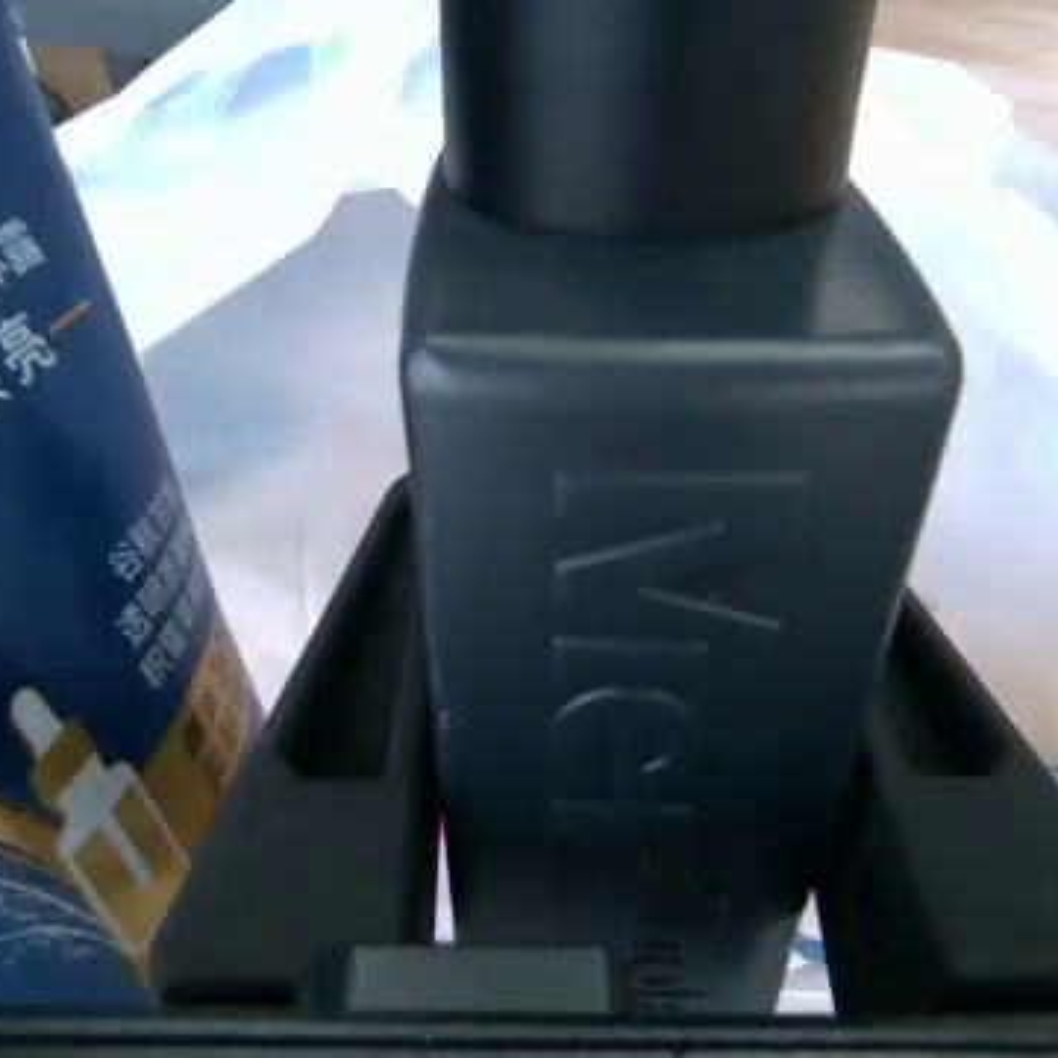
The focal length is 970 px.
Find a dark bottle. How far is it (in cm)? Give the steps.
Pixel: (683, 362)
Opposite edges: (415, 506), (924, 506)
Size in pixels = 924 − 415 = 509 px
Actual size ≈ 3.2 cm
Distance from the camera = focal length × actual size / size in pixels = 970 × 3.2 / 509 = 6.1 cm
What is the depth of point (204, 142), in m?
0.19
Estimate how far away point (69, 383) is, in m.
0.10
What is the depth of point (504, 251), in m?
0.06
